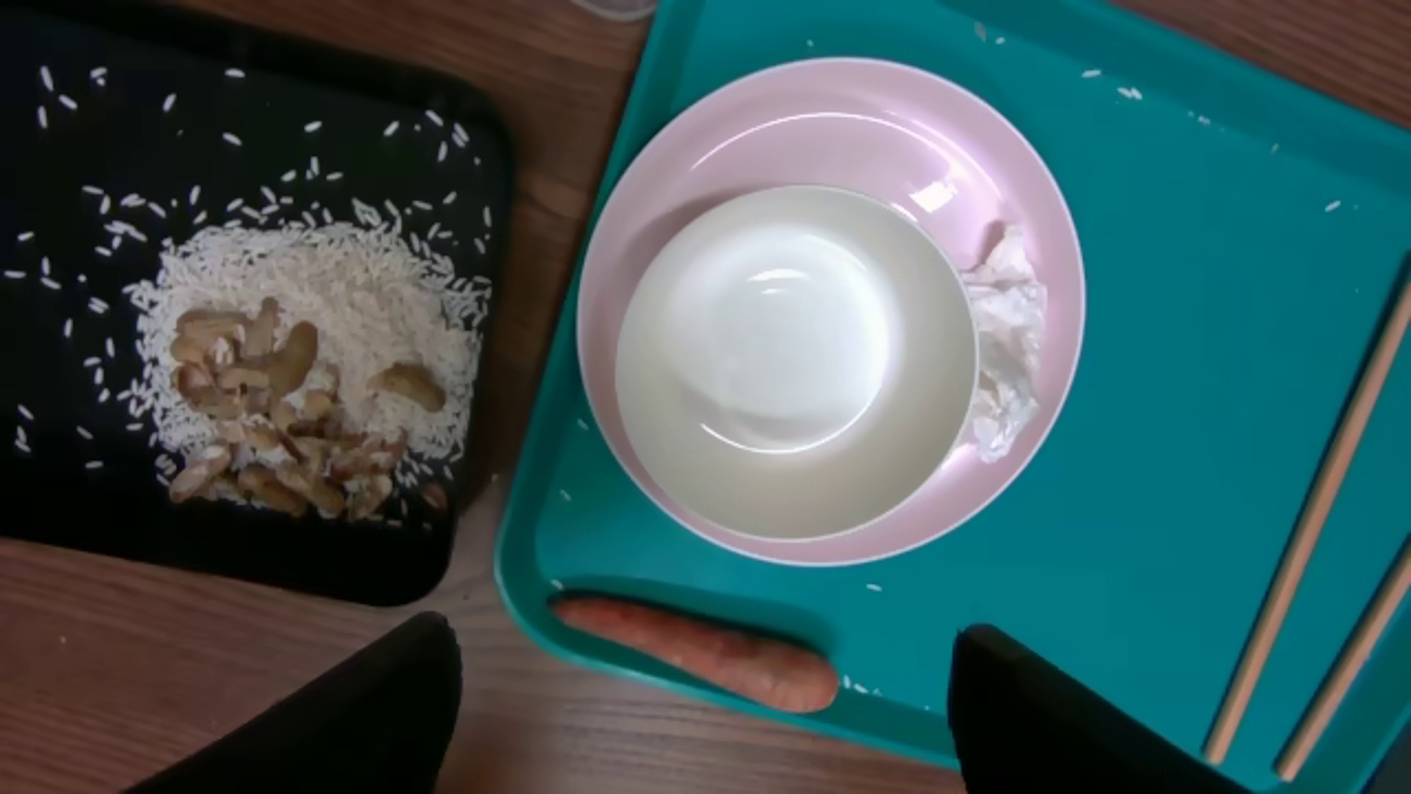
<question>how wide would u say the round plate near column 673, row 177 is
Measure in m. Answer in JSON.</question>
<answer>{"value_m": 0.186}</answer>
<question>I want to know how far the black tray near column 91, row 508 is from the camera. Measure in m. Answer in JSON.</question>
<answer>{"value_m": 0.284}</answer>
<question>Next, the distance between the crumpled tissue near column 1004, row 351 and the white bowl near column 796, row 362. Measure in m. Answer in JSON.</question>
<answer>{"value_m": 0.077}</answer>
